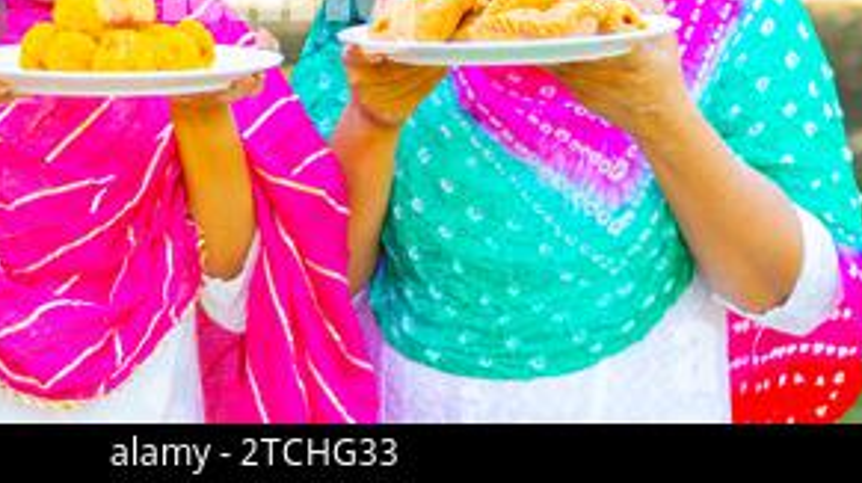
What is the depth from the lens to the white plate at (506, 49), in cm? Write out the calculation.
Edges: (339, 41), (675, 30)
Actual span across the line of sight ~ 37.3 cm
Span in pixels = sqrt((675 - 339)**2 + (41 - 30)**2) = 336 px
Focal length ~ 2100 px
Depth = focal length * actual span / span in pixels = 2100 * 37.3 / 336 = 233.1 cm
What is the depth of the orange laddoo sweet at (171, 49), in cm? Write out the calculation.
Edges: (141, 29), (209, 62)
Actual span across the line of sight ~ 8.8 cm
Span in pixels = sqrt((209 - 141)**2 + (62 - 29)**2) = 76 px
Depth = focal length * actual span / span in pixels = 2100 * 8.8 / 76 = 243.2 cm
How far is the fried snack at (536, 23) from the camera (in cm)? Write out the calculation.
Edges: (459, 33), (598, 20)
Actual span across the line of sight ~ 15.8 cm
Span in pixels = sqrt((598 - 459)**2 + (33 - 20)**2) = 140 px
Depth = focal length * actual span / span in pixels = 2100 * 15.8 / 140 = 237.0 cm
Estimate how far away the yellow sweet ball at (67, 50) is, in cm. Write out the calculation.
Edges: (45, 50), (96, 50)
Actual span across the line of sight ~ 5.9 cm
Span in pixels = 96 - 45 = 51 px
Depth = focal length * actual span / span in pixels = 2100 * 5.9 / 51 = 242.9 cm
